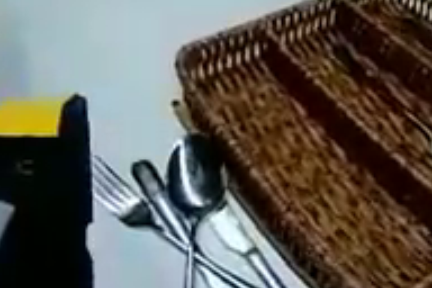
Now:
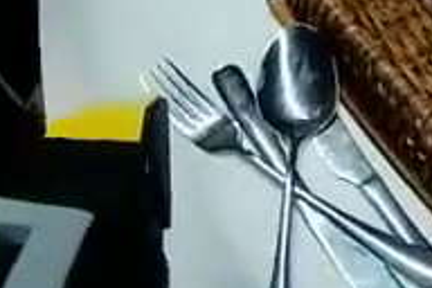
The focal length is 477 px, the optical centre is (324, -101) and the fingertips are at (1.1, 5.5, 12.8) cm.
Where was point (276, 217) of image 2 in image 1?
[182, 275]
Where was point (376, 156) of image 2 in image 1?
[256, 234]
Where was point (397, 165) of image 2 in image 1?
[272, 241]
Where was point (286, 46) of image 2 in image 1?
[184, 151]
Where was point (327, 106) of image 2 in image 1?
[217, 196]
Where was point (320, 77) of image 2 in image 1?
[211, 175]
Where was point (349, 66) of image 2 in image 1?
[234, 167]
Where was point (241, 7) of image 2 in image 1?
[152, 111]
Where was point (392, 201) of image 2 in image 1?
[268, 267]
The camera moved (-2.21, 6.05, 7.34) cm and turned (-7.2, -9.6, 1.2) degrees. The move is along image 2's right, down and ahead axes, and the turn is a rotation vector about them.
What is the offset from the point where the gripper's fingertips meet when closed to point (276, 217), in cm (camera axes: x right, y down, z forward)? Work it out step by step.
In image 1: (182, 275)
Lens distortion: too large to triangulate
Estimated depth ≈ 18.4 cm
Right of the camera ≈ -2.2 cm
Down from the camera ≈ 14.7 cm
Offset = (right, down, depth) − fingertips = (-2.2, 14.7, 18.4) − (1.1, 5.5, 12.8) = (-3.3, 9.2, 5.6) cm
Would the fingertips close on that exact spot? no
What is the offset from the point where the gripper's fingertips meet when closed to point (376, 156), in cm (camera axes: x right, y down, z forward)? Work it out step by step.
In image 1: (256, 234)
Lens distortion: too large to triangulate
Estimated depth ≈ 21.8 cm
Right of the camera ≈ 2.7 cm
Down from the camera ≈ 13.2 cm
Offset = (right, down, depth) − fingertips = (2.7, 13.2, 21.8) − (1.1, 5.5, 12.8) = (1.6, 7.7, 9.0) cm
Would the fingertips close on that exact spot? no
